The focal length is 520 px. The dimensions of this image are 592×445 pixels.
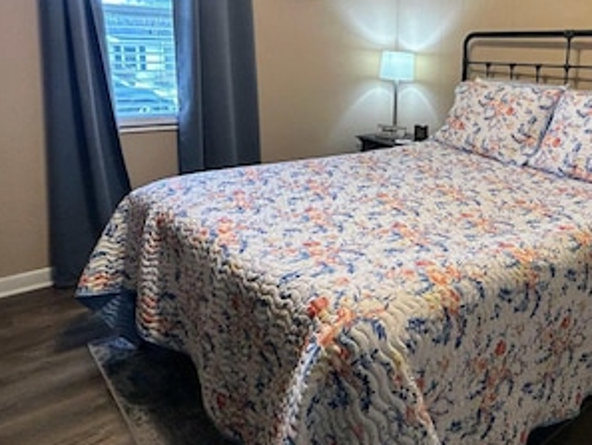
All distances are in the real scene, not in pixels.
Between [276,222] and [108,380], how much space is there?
3.31 feet

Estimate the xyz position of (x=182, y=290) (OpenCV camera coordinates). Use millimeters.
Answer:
(-330, 198, 1803)

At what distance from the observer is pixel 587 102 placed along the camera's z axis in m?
2.12

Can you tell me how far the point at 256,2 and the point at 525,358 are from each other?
106 inches

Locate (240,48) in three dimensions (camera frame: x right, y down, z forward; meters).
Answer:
(-0.31, -1.07, 3.21)

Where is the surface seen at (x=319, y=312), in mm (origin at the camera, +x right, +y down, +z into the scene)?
(64, 183, 1153)

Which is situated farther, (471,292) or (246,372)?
(246,372)

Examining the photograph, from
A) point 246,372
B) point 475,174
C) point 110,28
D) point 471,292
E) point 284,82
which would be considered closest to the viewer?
point 471,292

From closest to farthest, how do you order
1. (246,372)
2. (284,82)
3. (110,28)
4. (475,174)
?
(246,372), (475,174), (110,28), (284,82)

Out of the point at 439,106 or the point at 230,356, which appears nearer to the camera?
the point at 230,356

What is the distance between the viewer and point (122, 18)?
296 cm

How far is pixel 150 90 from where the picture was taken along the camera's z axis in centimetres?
314

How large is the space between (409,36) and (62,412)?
3097 mm

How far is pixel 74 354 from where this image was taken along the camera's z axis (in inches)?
95.1

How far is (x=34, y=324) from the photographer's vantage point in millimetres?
2686

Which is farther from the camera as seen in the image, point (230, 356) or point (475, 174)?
point (475, 174)

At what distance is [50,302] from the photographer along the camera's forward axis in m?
2.90

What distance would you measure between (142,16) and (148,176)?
0.89 m

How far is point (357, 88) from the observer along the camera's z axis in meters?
3.80

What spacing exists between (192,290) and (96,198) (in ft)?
4.98

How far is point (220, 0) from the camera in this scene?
3027 millimetres

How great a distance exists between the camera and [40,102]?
9.36ft

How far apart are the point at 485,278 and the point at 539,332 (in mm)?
294
